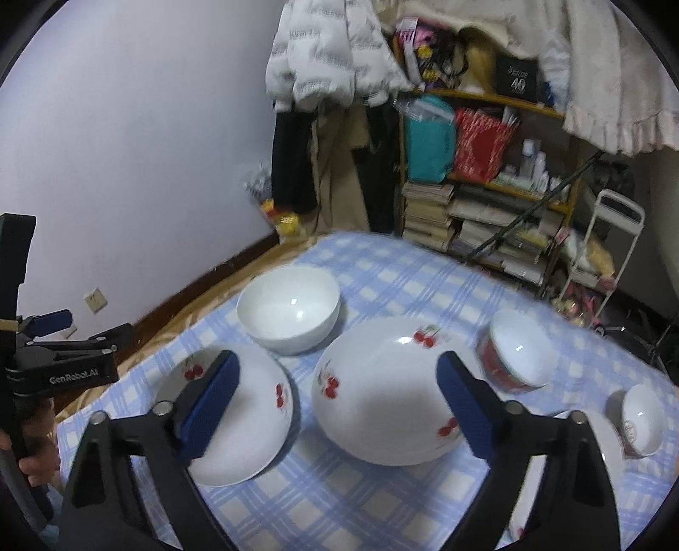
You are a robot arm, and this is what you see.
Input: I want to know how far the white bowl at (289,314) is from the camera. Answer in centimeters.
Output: Estimated at 37.6 centimeters.
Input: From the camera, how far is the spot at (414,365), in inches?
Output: Roughly 11.7 inches from the viewpoint.
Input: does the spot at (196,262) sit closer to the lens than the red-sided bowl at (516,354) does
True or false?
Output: False.
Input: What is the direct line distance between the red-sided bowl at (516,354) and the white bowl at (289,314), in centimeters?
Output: 33.3 centimeters
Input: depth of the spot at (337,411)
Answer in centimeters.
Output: The depth is 25.9 centimeters.
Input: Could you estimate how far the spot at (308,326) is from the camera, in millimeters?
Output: It's roughly 358 millimeters from the lens.
